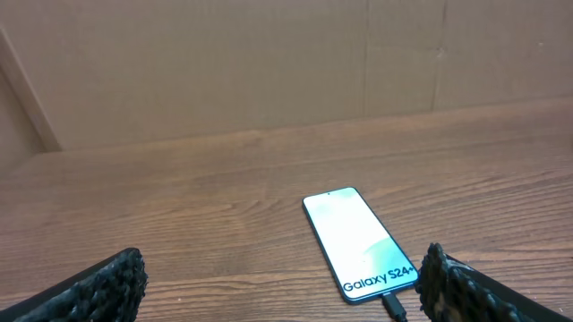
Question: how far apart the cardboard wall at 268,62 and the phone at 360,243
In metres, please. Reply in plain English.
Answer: In the real scene, the cardboard wall at 268,62 and the phone at 360,243 are separated by 0.397 metres, point to point.

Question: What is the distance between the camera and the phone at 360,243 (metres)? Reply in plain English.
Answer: From the lens, the phone at 360,243 is about 0.308 metres away.

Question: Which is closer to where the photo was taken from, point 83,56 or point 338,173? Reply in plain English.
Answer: Checking point 83,56 against point 338,173, the one with less depth is point 338,173.

